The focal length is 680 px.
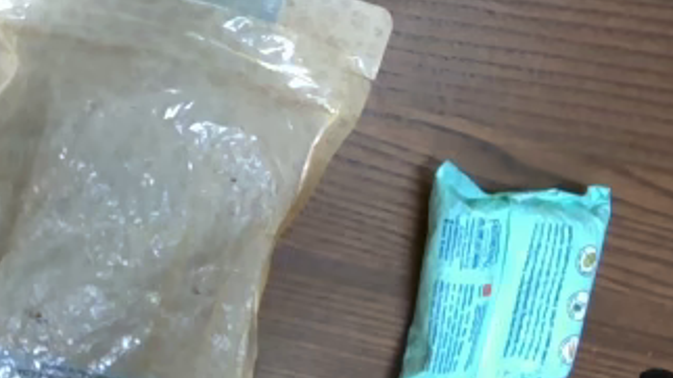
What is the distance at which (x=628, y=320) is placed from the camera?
0.33m

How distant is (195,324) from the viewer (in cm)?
25.4

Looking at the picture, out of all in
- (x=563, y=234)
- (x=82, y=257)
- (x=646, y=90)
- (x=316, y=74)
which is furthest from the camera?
(x=646, y=90)

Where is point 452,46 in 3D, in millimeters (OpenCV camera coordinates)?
(50, -62, 295)

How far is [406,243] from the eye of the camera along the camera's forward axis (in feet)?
0.99

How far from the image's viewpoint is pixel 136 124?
9.46 inches

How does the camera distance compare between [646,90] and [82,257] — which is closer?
[82,257]

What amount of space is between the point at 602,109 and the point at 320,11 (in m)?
0.14

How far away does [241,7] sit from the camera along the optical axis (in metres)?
0.25

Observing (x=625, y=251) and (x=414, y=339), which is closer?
(x=414, y=339)

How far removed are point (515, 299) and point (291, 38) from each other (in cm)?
14.1

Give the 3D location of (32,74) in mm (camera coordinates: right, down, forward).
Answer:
(-110, -41, 237)

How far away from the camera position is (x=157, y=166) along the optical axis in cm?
24.4

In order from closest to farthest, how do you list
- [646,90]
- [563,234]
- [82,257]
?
[82,257], [563,234], [646,90]

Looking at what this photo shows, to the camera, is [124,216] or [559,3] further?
[559,3]

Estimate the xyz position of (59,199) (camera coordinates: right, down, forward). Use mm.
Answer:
(-99, 4, 236)

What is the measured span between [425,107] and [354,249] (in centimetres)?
6.9

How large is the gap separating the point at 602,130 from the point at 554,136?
0.02 metres

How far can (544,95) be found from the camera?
1.003 feet

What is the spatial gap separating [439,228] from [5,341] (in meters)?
0.17

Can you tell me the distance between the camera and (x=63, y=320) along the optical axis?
0.24 m

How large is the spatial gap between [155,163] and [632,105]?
21.4 centimetres

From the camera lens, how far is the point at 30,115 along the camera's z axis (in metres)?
0.23
